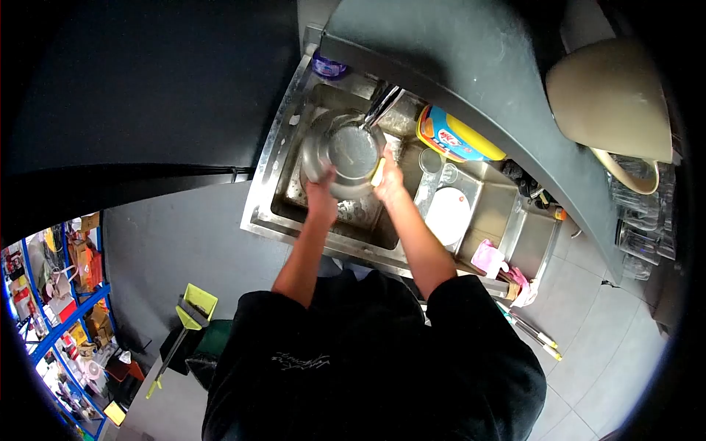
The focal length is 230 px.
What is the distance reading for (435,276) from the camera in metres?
0.42

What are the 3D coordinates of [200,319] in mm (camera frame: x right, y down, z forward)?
(-1021, 730, 1255)

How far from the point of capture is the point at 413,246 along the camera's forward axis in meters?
0.46

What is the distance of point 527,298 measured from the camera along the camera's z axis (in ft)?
2.82

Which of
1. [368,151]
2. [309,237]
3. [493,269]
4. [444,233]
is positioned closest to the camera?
[309,237]

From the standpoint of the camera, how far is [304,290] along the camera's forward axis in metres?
0.43

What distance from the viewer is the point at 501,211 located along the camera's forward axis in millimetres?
817

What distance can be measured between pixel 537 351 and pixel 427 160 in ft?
3.65

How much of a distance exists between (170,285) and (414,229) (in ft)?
5.33

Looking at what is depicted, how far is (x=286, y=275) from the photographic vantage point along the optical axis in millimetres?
428

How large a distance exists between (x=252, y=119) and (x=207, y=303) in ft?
4.57

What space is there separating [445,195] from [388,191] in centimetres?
56.7

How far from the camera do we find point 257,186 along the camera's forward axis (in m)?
0.60

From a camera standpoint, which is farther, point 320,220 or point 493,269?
point 493,269

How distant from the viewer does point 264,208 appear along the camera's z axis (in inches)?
24.75

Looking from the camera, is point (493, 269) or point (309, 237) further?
point (493, 269)

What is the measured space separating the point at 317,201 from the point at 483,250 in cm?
75.7

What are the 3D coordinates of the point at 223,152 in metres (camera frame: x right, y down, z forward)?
(-0.300, -0.162, 0.491)

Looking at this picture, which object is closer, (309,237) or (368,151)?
(309,237)

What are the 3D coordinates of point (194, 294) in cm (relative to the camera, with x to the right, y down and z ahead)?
(-107.6, 55.4, 129.8)

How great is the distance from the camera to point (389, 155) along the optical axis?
547mm

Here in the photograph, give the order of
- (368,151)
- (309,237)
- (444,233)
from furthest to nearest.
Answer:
(444,233) > (368,151) > (309,237)

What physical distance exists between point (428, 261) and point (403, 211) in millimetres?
124
